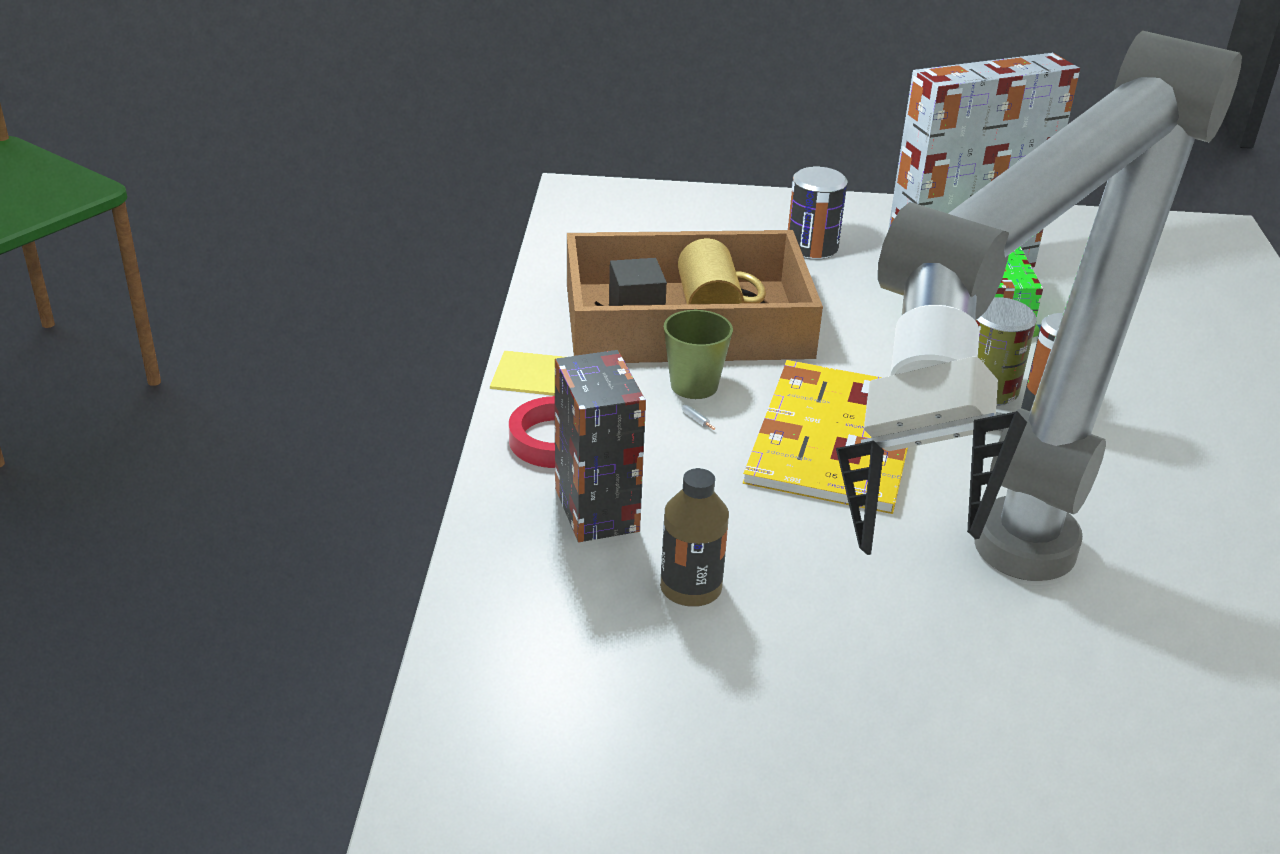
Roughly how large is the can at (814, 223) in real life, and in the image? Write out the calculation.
Actual size ~ 12.6 cm
Edge pixels: (811, 259), (821, 167)
Size in pixels = sqrt((821 - 811)**2 + (259 - 167)**2) = 93 px
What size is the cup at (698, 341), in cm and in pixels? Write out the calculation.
Actual size ~ 10.7 cm
Edge pixels: (698, 310), (698, 398)
Size in pixels = 398 - 310 = 88 px
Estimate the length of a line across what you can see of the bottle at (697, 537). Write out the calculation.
Actual size ~ 5.9 cm
Edge pixels: (663, 535), (726, 539)
Size in pixels = sqrt((726 - 663)**2 + (539 - 535)**2) = 63 px
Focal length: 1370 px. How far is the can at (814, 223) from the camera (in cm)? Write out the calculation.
Depth = focal length * actual size / size in pixels = 1370 * 12.6 / 93 = 185.6 cm
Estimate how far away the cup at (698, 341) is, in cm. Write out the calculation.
Depth = focal length * actual size / size in pixels = 1370 * 10.7 / 88 = 166.6 cm
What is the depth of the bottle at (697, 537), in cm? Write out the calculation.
Depth = focal length * actual size / size in pixels = 1370 * 5.9 / 63 = 128.3 cm
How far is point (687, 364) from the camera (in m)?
1.59
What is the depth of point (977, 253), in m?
1.13
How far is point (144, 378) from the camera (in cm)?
300.6
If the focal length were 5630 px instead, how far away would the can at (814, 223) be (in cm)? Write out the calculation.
Depth = focal length * actual size / size in pixels = 5630 * 12.6 / 93 = 762.8 cm
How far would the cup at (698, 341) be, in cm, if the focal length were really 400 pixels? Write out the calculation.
Depth = focal length * actual size / size in pixels = 400 * 10.7 / 88 = 48.6 cm
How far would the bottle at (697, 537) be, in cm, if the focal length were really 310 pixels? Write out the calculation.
Depth = focal length * actual size / size in pixels = 310 * 5.9 / 63 = 29.0 cm
